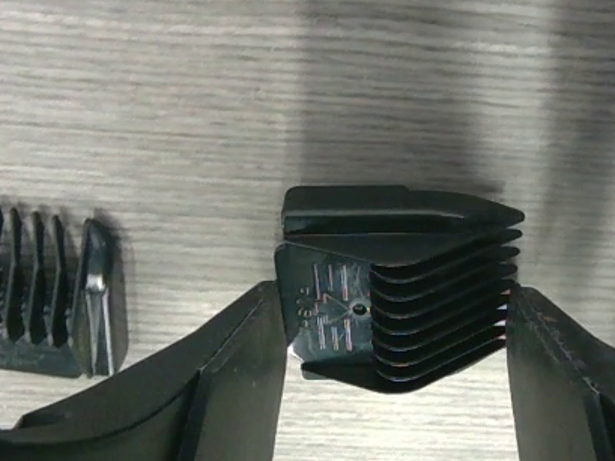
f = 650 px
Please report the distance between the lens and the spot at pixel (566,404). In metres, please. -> Approx. 0.089 metres.
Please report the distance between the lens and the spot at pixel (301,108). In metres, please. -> Approx. 0.130 metres.
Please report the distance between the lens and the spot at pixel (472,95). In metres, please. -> Approx. 0.123 metres.
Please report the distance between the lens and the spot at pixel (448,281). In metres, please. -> Approx. 0.132 metres.
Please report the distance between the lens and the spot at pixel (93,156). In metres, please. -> Approx. 0.142 metres.
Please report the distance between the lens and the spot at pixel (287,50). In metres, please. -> Approx. 0.123 metres.
